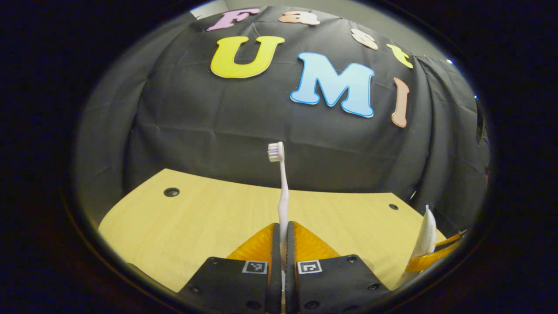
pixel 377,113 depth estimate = 0.50 m
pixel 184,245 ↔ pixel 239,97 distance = 0.57 m
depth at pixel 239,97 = 0.48 m
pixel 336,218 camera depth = 0.39 m
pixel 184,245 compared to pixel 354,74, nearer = pixel 184,245
